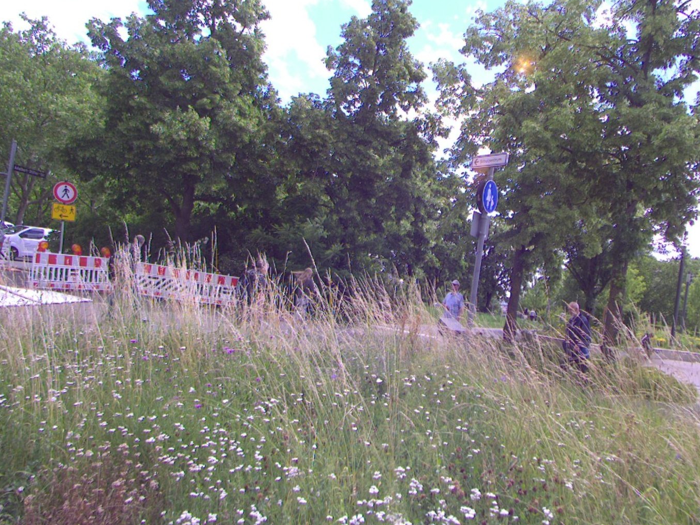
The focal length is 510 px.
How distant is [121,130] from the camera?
55.4 ft

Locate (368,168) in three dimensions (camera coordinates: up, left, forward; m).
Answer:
(3.19, -0.71, 18.29)

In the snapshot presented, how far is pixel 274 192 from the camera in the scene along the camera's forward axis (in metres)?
18.1

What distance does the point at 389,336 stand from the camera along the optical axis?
224 inches

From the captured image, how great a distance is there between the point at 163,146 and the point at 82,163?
253cm

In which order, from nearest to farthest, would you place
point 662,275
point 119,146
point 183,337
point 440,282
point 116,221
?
point 183,337 < point 119,146 < point 116,221 < point 440,282 < point 662,275

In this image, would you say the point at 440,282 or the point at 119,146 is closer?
the point at 119,146

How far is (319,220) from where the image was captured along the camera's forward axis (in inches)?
621

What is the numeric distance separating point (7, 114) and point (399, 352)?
116 feet

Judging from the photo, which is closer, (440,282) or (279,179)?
(279,179)

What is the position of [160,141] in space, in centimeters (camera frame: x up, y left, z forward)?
(365, 586, 1698)

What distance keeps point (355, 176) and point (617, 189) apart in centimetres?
983

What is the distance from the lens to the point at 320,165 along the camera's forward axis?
17.8 meters

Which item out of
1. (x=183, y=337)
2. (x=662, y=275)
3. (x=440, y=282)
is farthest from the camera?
(x=662, y=275)

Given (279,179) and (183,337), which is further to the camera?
(279,179)

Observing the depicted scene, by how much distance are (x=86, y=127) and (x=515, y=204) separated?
43.1ft

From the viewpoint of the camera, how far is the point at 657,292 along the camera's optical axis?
6899 cm

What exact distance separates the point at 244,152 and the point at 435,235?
7004 mm

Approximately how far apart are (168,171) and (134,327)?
41.5 ft

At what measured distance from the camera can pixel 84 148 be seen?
16.9 meters

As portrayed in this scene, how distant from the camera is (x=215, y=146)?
16189 millimetres

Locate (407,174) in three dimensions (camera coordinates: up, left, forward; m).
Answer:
(3.23, -2.21, 19.56)

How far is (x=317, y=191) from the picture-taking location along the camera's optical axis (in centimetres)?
1697
